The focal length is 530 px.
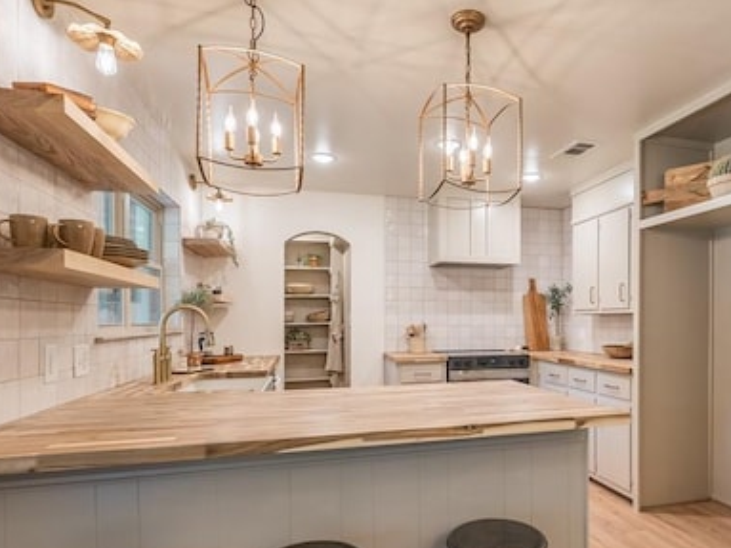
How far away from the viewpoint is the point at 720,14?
196 centimetres

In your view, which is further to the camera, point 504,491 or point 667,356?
point 667,356

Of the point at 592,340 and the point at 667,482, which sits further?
the point at 592,340

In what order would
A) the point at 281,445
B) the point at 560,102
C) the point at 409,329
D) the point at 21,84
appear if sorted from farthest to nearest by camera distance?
the point at 409,329, the point at 560,102, the point at 21,84, the point at 281,445

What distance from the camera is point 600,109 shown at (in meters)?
2.94

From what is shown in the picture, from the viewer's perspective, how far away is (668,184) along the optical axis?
298 centimetres

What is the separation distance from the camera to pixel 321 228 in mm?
5259

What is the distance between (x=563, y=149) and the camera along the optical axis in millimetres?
3613

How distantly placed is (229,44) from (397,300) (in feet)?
10.2

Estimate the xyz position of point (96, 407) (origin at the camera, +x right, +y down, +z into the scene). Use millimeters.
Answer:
(-926, 485, 2065)

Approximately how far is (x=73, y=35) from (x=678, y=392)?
3533 mm

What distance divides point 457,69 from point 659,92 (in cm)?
112

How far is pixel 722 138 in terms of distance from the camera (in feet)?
10.5

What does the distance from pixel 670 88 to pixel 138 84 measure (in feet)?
9.04

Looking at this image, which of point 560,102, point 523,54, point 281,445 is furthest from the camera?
point 560,102

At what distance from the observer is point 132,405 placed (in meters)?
2.09

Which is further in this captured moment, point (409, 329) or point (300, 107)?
point (409, 329)

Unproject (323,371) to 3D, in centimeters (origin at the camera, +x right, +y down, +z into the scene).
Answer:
(-46, 120, 659)

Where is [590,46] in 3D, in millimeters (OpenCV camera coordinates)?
(997, -995, 2267)

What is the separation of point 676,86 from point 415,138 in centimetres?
163

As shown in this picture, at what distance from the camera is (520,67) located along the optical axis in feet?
8.23

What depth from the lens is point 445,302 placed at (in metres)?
5.28

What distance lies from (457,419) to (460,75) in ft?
5.91
